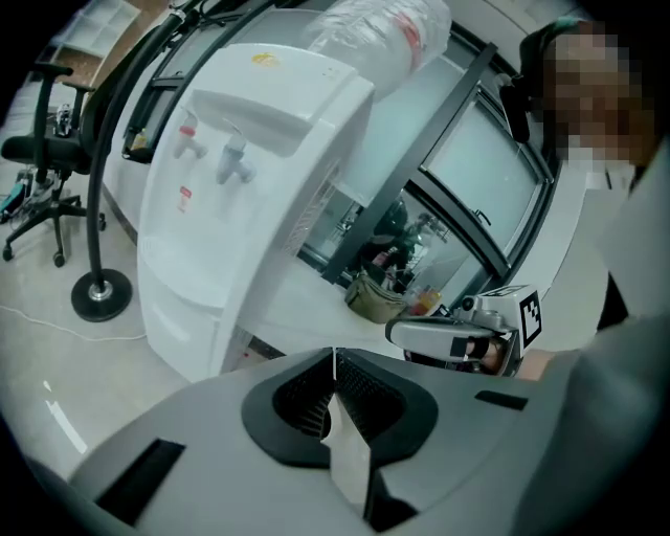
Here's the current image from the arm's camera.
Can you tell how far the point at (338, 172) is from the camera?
It's about 28.1 cm away.
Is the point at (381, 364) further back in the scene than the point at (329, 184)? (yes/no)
No.
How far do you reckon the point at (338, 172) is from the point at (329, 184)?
approx 3.2 cm
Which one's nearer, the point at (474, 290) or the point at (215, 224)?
That's the point at (215, 224).
